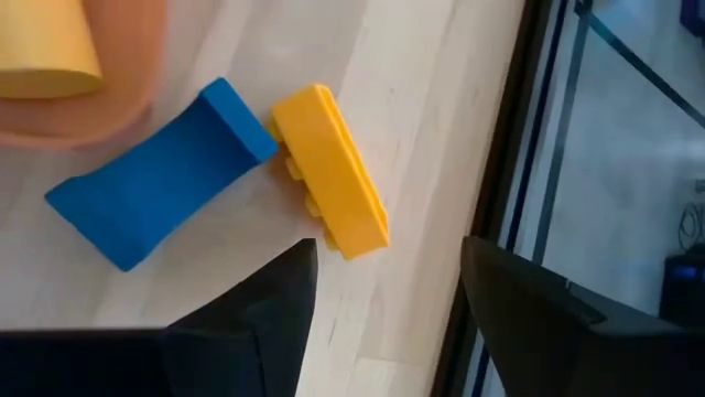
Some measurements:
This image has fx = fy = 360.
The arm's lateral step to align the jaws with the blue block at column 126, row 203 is 8.3cm to the left.
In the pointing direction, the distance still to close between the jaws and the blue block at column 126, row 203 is 0.9cm.
